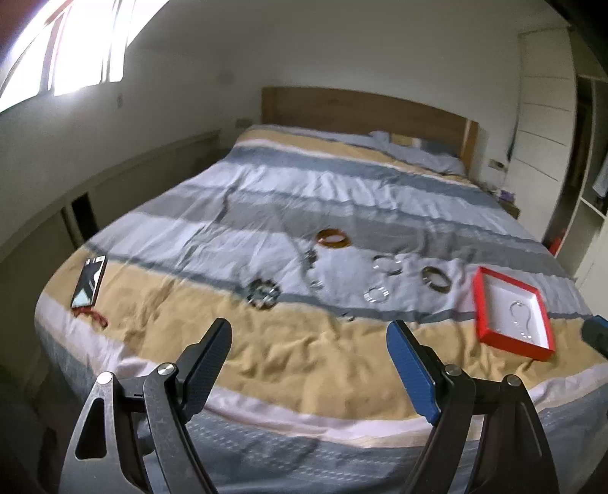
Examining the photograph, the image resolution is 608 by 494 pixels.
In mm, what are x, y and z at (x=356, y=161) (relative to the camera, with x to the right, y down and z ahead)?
(276, -568, 1260)

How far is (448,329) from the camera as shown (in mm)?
338

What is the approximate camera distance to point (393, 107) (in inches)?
58.60

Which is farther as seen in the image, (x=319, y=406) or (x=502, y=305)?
(x=502, y=305)

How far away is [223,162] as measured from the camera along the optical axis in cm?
106.3

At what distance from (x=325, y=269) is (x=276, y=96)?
1802mm

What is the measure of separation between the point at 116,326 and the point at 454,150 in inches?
88.99

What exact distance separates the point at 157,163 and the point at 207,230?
1.180m

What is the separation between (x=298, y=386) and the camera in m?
0.270

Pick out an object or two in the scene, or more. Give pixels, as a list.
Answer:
- amber plastic bangle (333,238)
- black phone (87,281)
- silver chain (523,315)
- dark brown bangle (437,278)
- dark beaded bracelet (262,293)

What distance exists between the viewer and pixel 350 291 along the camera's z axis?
419 millimetres

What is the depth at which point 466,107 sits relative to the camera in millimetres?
1349

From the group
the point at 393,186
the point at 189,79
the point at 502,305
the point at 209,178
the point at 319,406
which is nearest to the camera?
the point at 319,406

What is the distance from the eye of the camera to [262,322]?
1.136 ft

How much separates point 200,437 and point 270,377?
4.97 inches

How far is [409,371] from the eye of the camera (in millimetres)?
84

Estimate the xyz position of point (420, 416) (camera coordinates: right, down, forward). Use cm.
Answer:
(14.4, 20.4, 22.7)

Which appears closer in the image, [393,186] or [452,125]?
[393,186]
